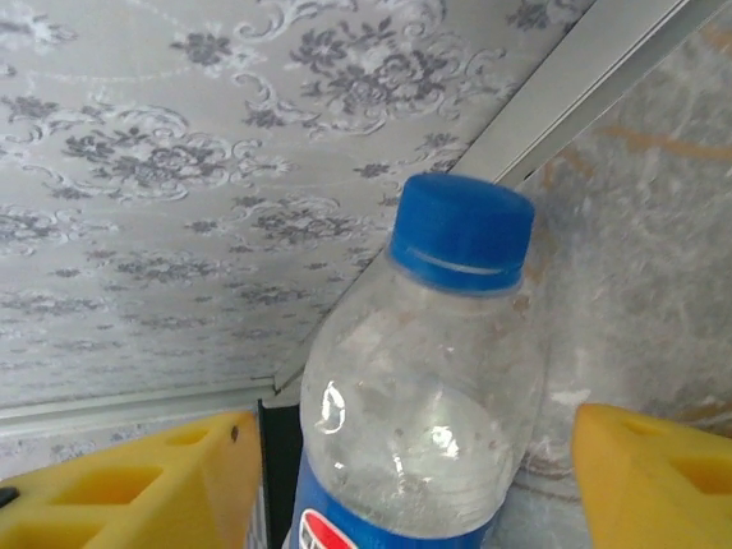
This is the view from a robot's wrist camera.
Prompt: Need the left-right offset of the blue-capped bottle at (428, 372) wrt the fingertips.
Response: right 0.3cm

Prompt: How far must the jaws travel forward to reach the level of the blue-capped bottle at (428, 372)?
Response: approx. 1.3cm

